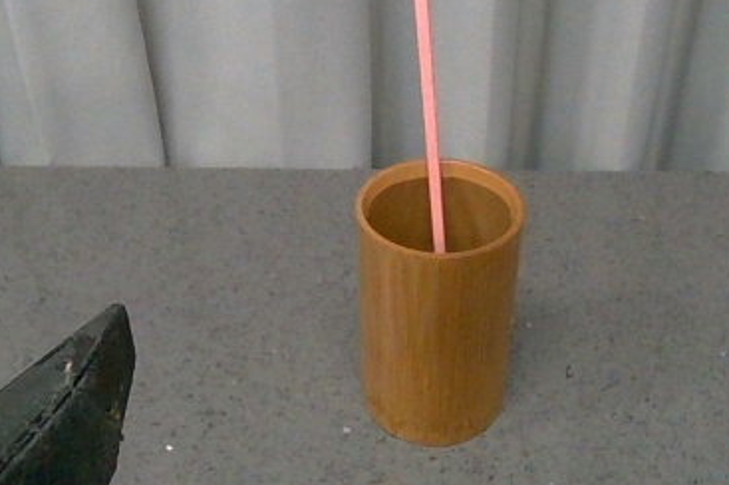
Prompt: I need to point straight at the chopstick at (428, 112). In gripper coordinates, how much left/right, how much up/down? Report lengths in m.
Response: right: 0.018 m and down: 0.119 m

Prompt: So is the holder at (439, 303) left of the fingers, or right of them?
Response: right

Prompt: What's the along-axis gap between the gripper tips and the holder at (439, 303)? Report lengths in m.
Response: 0.204 m

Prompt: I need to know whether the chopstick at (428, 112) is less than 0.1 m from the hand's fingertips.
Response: nope

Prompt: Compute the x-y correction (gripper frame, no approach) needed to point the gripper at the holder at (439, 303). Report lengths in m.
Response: right: 0.020 m and down: 0.173 m

